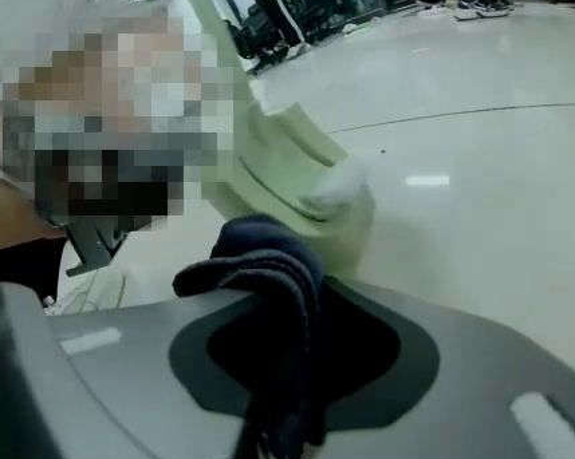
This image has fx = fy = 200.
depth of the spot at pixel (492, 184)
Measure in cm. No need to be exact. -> I'd say 12 centimetres.
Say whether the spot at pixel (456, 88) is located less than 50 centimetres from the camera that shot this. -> Yes
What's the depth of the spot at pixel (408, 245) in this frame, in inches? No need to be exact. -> Depth: 6 inches.
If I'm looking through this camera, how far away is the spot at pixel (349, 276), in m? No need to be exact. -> That's 0.16 metres.
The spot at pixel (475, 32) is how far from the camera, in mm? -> It's 267 millimetres away.
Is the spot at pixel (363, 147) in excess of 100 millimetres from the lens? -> Yes
